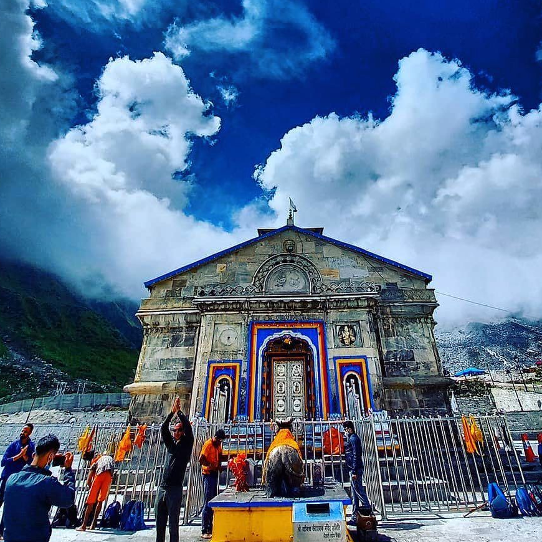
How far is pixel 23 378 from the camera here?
51.7 metres

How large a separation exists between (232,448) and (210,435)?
2.27 metres

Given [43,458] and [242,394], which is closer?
[43,458]

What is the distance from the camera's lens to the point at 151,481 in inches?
341

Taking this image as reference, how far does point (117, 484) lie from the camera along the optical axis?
8.39 m

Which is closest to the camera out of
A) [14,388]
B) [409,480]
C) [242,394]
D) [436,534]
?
[436,534]

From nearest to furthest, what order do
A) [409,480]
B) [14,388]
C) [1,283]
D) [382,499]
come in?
[382,499] → [409,480] → [14,388] → [1,283]

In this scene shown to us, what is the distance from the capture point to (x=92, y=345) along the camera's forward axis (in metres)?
75.1

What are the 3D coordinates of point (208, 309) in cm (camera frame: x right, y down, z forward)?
(-269, 172, 1564)

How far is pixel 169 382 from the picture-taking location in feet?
48.6

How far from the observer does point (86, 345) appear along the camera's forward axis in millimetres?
73784

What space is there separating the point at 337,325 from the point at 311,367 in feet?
6.84

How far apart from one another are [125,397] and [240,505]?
36.5 m

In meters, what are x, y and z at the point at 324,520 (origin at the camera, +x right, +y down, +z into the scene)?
(0.57, 2.60, 3.71)

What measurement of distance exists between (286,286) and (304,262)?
1455 mm

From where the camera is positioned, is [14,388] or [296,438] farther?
[14,388]

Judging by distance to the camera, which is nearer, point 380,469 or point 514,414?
point 380,469

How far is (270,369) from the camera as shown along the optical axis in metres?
15.5

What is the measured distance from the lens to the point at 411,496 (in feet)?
27.7

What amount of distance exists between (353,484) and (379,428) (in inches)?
212

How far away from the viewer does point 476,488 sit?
9.92 m

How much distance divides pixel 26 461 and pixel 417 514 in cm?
788

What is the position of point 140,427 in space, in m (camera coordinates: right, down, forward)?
(-3.50, 4.25, 9.83)
